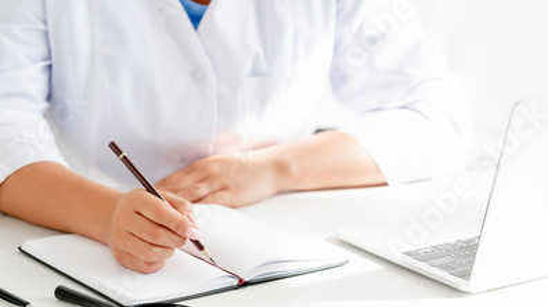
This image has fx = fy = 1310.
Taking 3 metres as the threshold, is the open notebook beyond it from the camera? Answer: No
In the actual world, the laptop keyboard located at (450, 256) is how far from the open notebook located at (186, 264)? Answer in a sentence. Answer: The distance of the laptop keyboard located at (450, 256) from the open notebook located at (186, 264) is about 0.30 metres.
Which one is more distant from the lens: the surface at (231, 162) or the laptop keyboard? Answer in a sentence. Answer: From the camera's viewpoint, the farther of the surface at (231, 162) and the laptop keyboard is the surface at (231, 162).
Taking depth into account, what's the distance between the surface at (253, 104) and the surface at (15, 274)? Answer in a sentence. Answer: The 3D distance between the surface at (253, 104) and the surface at (15, 274) comes to 0.61 metres.
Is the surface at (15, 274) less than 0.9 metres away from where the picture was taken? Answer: No
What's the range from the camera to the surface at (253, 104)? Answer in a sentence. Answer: The distance between the lens and the surface at (253, 104) is 1.88 metres.
